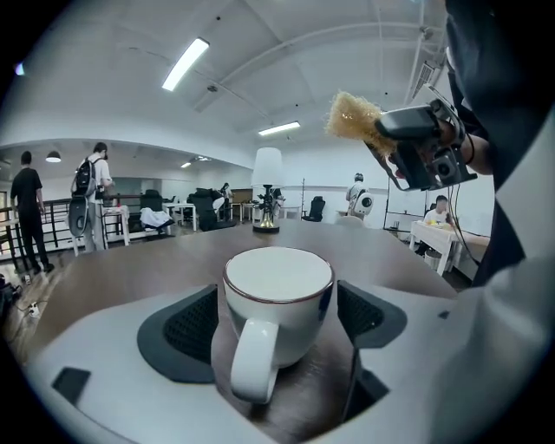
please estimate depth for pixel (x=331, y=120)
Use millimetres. 121 millimetres
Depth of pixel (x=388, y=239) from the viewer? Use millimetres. 527 millimetres
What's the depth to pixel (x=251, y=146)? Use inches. 181.9 inches
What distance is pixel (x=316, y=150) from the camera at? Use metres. 3.970 metres
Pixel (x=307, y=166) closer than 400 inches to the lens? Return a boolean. true
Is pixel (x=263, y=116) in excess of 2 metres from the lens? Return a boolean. true
